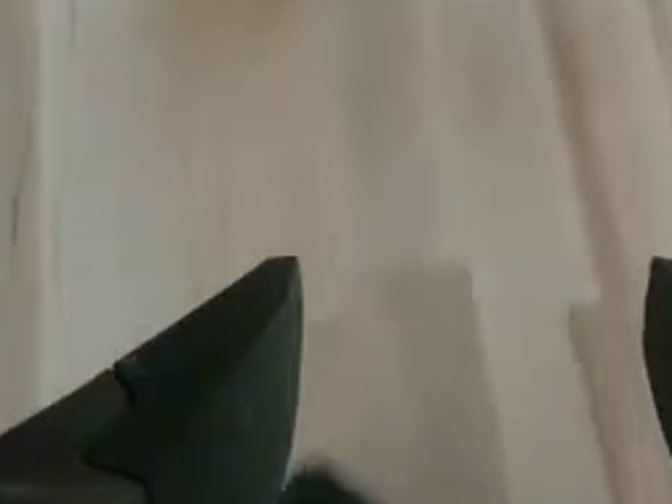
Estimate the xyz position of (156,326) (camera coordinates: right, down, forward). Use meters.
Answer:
(-0.055, 0.022, 0.275)

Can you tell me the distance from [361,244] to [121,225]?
7.6cm

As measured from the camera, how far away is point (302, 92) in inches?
11.70

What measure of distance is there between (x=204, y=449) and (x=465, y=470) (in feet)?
0.70

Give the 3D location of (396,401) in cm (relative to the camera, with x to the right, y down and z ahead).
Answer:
(1.9, 4.6, 27.5)

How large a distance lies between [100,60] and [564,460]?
0.20 metres

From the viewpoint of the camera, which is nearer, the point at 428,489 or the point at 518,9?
the point at 428,489

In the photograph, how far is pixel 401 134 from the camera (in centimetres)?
29.6

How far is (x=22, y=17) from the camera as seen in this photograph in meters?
0.30

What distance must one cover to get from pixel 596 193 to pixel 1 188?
0.20m

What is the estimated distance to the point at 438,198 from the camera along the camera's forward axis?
29.2 cm

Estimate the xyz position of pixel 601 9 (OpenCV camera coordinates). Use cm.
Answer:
(10.0, -9.1, 31.4)

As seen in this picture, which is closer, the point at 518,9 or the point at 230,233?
the point at 230,233

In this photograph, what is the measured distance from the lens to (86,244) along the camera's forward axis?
0.28 m

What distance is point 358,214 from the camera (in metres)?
0.29

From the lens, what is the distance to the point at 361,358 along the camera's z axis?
277 millimetres

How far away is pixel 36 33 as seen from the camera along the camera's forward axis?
0.970ft

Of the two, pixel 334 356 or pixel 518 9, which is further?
pixel 518 9

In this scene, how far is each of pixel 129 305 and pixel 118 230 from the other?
0.02m

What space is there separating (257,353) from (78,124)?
22.6cm

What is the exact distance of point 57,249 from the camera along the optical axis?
0.28 m
